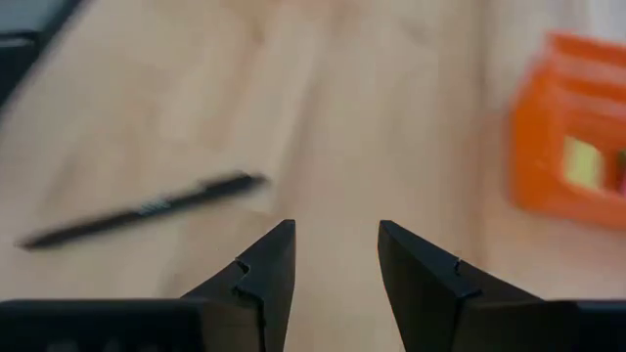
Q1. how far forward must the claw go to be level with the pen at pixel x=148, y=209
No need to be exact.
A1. 3 inches.

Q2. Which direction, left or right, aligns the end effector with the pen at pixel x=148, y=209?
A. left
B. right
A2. A

